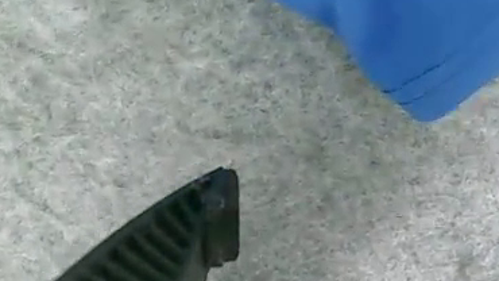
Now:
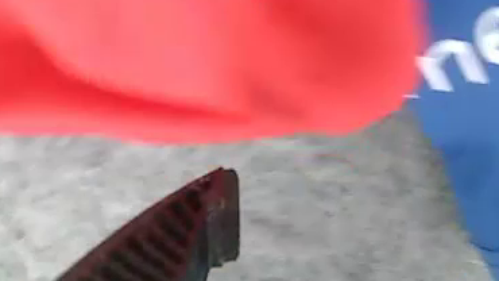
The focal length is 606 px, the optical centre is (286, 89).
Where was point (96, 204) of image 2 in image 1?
[84, 162]
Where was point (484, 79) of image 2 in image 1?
out of view
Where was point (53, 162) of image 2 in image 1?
[37, 139]
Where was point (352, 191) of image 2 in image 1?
[276, 84]
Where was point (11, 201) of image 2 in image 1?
[21, 181]
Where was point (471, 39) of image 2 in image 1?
out of view
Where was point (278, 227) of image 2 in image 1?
[231, 135]
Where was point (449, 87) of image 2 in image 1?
out of view
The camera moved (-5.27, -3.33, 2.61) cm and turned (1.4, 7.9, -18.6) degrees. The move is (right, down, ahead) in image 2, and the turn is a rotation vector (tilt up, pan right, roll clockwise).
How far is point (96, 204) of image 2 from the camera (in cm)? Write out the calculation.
Same point in image 1: (84, 162)
Lens distortion: small
Without the rotation = (84, 162) rotated by (-1.4, -7.9, 18.6) degrees = (-29, 95)
Parallax in x = -29 - 96 = -125 px
Pixels from centre = -29 - 286 = -315 px
Depth = (focal length × move right - pixels from centre × move ahead) / parallax = (606 × (-5.27) - (-315) × 2.61) / (-125) = (-3193.62 - (-822.15)) / (-125) = -2371.47 / (-125) = 19.0 cm
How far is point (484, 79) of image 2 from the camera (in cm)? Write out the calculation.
Same point in image 1: out of view, so can't triangulate
Depth ≈ 14.7 cm
